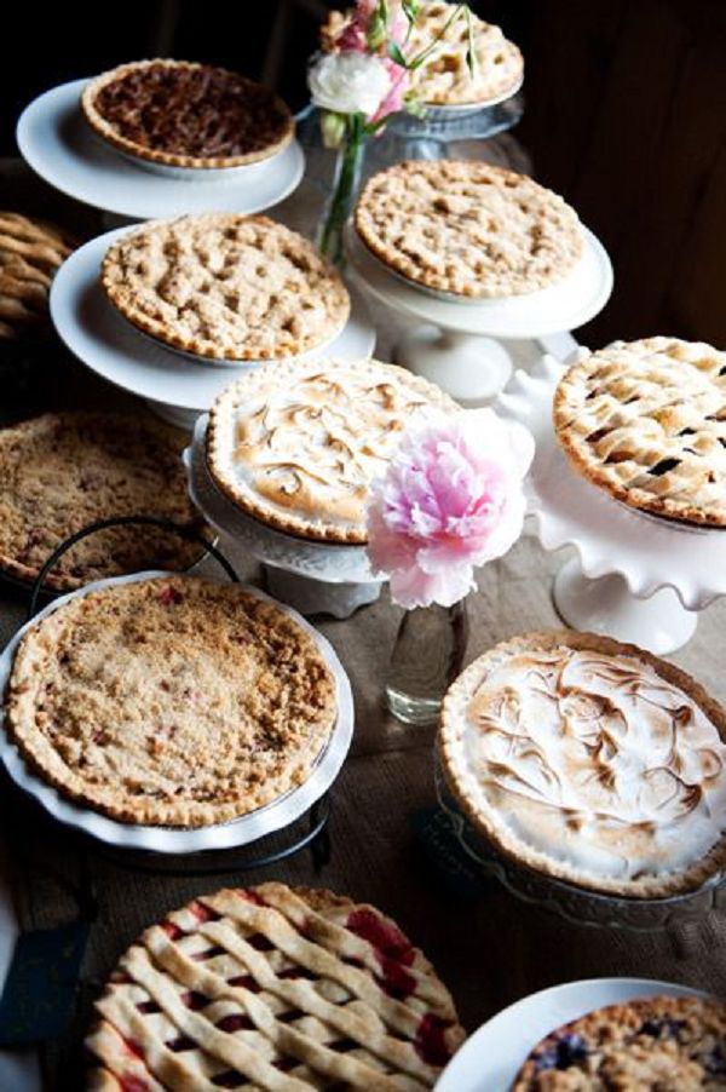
At what distance from the camera does the surface at 598,490 appear?
(1) 2.7 ft (2) 1.9 ft (3) 3.9 ft (4) 5.6 ft
4
Does the pink peony flower at 448,504 appear deeper in the image than the clear glass vase at 343,193?
(1) No (2) Yes
1
Depth to the crumb-topped pie at 171,700, please.
(1) 5.3 ft (2) 3.4 ft
1
Can you tell how far the white cake stand at 150,356 is from the camera?
(1) 4.0 ft (2) 6.3 ft (3) 2.5 ft
2
Camera distance of the surface at 664,40?
(1) 12.5 ft (2) 5.2 ft (3) 8.0 ft
3
Between the pink peony flower at 448,504 and the white cake stand at 150,356, what's the distance?
(1) 1.7 ft (2) 0.8 ft
1
